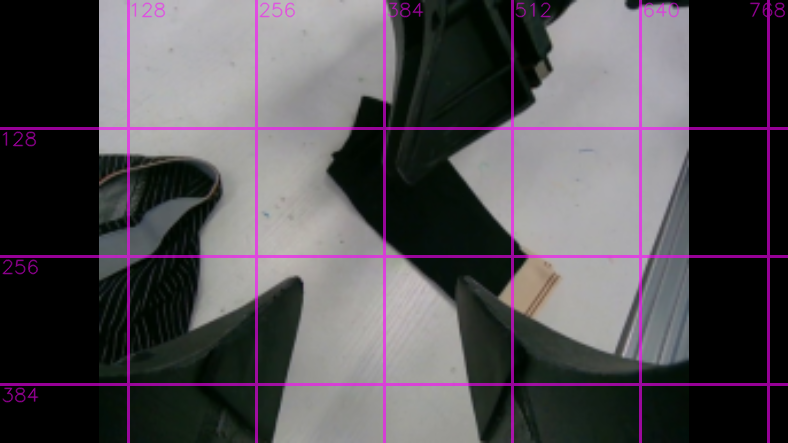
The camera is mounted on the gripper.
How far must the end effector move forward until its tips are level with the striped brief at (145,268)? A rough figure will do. approximately 5 centimetres
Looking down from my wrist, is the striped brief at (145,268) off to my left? yes
